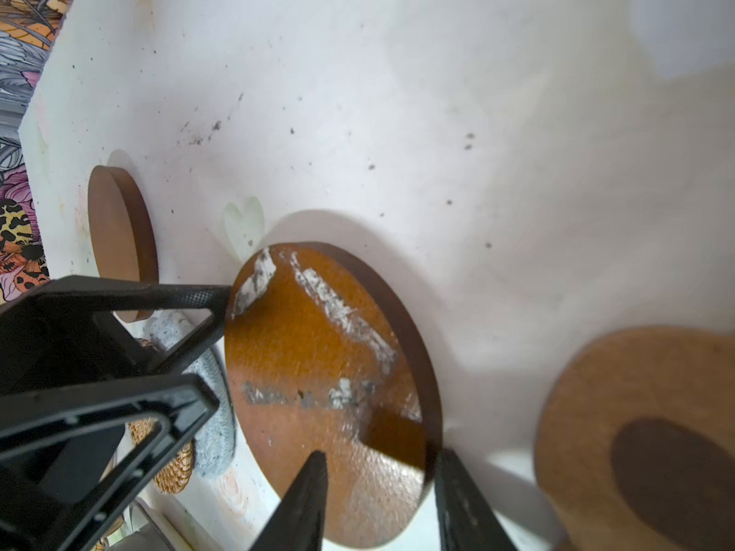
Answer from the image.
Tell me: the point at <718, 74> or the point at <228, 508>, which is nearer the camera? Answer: It looks like the point at <718, 74> is nearer.
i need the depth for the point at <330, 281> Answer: Looks like 4 inches.
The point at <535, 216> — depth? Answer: That's 3 inches.
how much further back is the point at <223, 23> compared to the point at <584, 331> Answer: Close to 3 inches.
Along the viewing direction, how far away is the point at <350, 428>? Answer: 4 inches, roughly.
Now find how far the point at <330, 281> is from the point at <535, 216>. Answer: That's roughly 2 inches.
